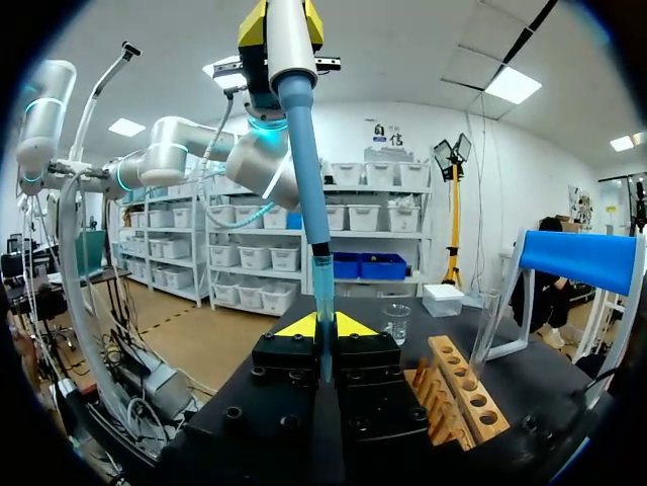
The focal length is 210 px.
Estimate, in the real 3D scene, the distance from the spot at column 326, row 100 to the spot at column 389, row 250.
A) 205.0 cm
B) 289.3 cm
A
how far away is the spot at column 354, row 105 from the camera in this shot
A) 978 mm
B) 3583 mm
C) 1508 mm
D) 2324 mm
D
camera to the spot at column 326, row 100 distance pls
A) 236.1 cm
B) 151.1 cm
A
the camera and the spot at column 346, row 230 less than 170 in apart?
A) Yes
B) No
A
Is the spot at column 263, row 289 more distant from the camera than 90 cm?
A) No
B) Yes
B
